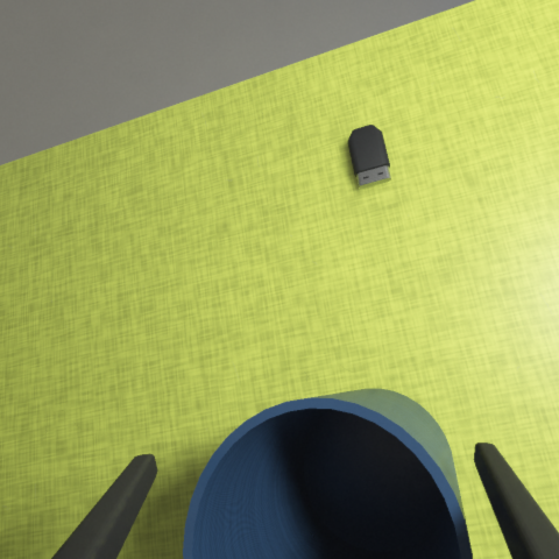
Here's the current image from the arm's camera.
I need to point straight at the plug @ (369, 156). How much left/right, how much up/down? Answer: right 2.7 centimeters, up 6.9 centimeters
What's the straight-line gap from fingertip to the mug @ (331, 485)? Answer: 11.8 centimeters
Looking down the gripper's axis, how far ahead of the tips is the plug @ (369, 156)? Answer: 16.9 centimeters
